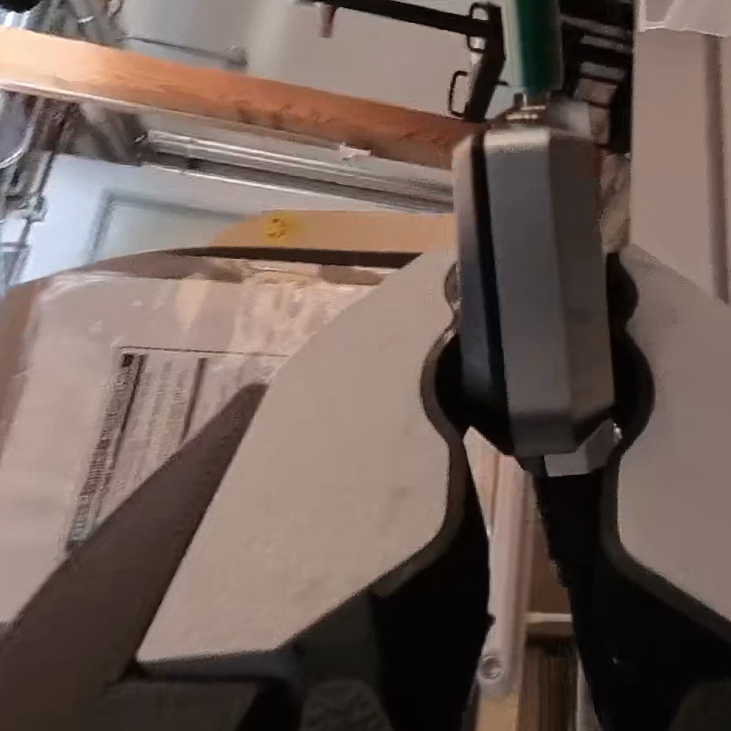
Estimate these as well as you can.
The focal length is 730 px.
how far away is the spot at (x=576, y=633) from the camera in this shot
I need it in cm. ~11.1 centimeters
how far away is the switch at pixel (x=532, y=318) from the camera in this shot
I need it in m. ~0.083 meters
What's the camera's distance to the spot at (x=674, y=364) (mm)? ~90 millimeters
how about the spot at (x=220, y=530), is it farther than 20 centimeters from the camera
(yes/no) no
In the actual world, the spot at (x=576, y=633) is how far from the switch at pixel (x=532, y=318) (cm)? ~5.6 centimeters
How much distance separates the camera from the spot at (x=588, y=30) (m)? ~2.236 meters
